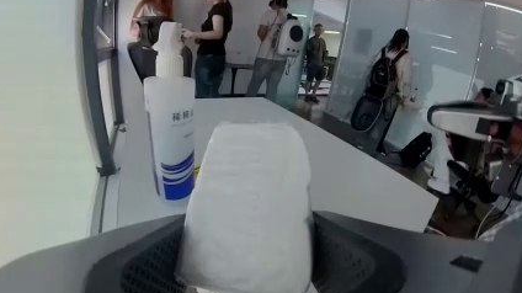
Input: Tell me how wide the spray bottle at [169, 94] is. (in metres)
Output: around 0.052m
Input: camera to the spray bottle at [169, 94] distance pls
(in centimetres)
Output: around 18.7cm
